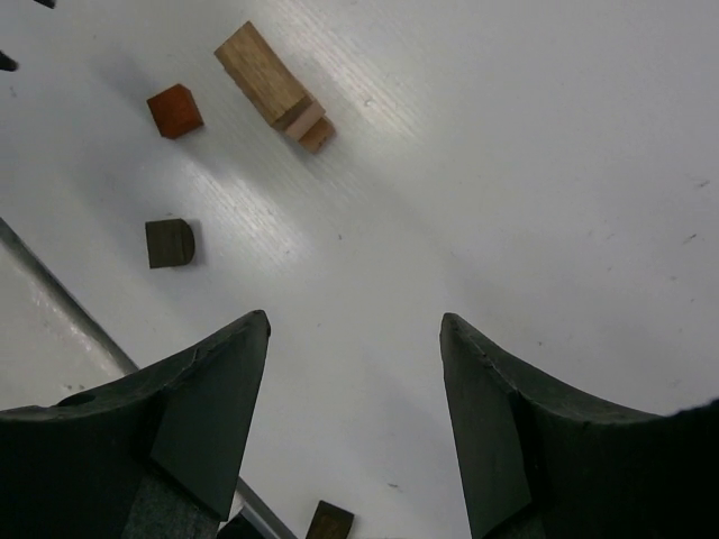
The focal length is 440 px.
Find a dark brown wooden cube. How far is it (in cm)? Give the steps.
Position in the image: (171, 238)
Opposite edges: (147, 245), (194, 240)
Apparent span = √((194 − 147)² + (245 − 240)²) = 47 px
Real span ≈ 3.4 cm
Depth = focal length × real span ÷ apparent span = 440 × 3.4 ÷ 47 = 31.8 cm
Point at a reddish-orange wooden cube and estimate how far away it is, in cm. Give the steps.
Position in the image: (175, 115)
Opposite edges: (155, 122), (195, 102)
Apparent span = √((195 − 155)² + (122 − 102)²) = 45 px
Real span ≈ 3.2 cm
Depth = focal length × real span ÷ apparent span = 440 × 3.2 ÷ 45 = 31.3 cm
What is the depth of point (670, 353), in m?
0.30
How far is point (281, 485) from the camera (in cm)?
35.1
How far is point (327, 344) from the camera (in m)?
0.34
